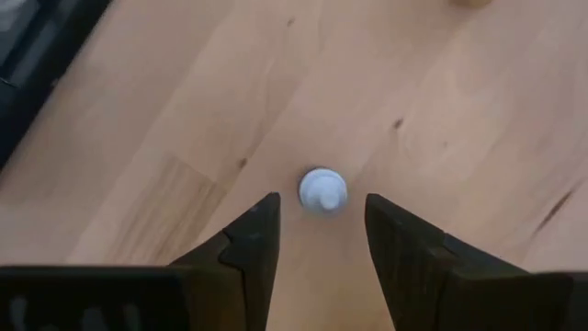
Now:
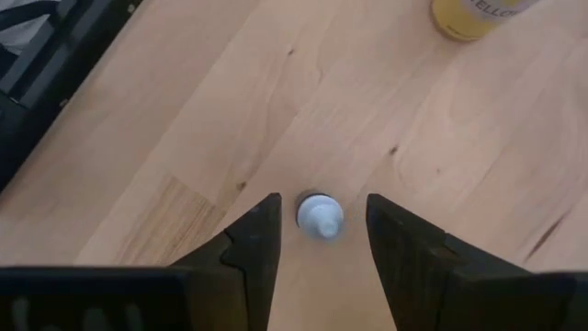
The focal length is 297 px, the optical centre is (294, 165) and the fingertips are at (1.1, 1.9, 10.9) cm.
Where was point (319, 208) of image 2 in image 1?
[322, 182]
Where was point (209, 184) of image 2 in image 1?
[209, 163]
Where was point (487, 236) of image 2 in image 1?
[494, 210]
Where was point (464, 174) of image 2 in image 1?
[470, 147]
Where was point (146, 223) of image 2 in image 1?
[146, 204]
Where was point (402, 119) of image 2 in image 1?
[407, 90]
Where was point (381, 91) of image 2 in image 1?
[385, 61]
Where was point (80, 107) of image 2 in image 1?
[74, 84]
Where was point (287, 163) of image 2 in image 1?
[288, 138]
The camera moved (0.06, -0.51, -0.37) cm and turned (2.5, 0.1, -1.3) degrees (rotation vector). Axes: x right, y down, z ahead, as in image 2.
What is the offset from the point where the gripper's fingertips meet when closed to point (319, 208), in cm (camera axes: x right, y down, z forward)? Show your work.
In image 1: (322, 182)
Lens distortion: small
With the camera's turn undone = (322, 182) rotated by (-2.5, -0.1, 1.3) degrees = (321, 196)
Disparity in y = 196 - 208 = -12 px
Pixels from centre = 196 - 165 = 31 px
Depth = (focal length × move down - pixels from centre × move ahead) / disparity = (297 × (-0.51) - 31 × (-0.37)) / (-12) = (-151.47 - (-11.47)) / (-12) = -140 / (-12) = 11.7 cm
Right of the camera = (x - centre x) × depth / focal length = (319 - 294) × 11.7 / 297 = 1.0 cm
Down from the camera = (y - centre y) × depth / focal length = (208 - 165) × 11.7 / 297 = 1.7 cm
From the fingertips = (right, down, depth) - fingertips = (1.0, 1.7, 11.7) - (1.1, 1.9, 10.9) = (-0.1, -0.2, 0.8) cm
Would the fingertips close on that exact spot? maybe
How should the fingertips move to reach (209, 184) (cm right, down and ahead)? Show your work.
In image 1: (209, 163)
Lens distortion: small
With the camera's turn undone = (209, 163) rotated by (-2.5, -0.1, 1.3) degrees = (208, 174)
Disparity in y = 174 - 184 = -10 px
Pixels from centre = 174 - 165 = 9 px
Depth = (focal length × move down - pixels from centre × move ahead) / disparity = (297 × (-0.51) - 9 × (-0.37)) / (-10) = (-151.47 - (-3.33)) / (-10) = -148.14 / (-10) = 14.8 cm
Right of the camera = (x - centre x) × depth / focal length = (209 - 294) × 14.8 / 297 = -4.2 cm
Down from the camera = (y - centre y) × depth / focal length = (184 - 165) × 14.8 / 297 = 0.9 cm
From the fingertips = (right, down, depth) - fingertips = (-4.2, 0.9, 14.8) - (1.1, 1.9, 10.9) = (-5.3, -1.0, 3.9) cm
Would the fingertips close on that exact spot? no
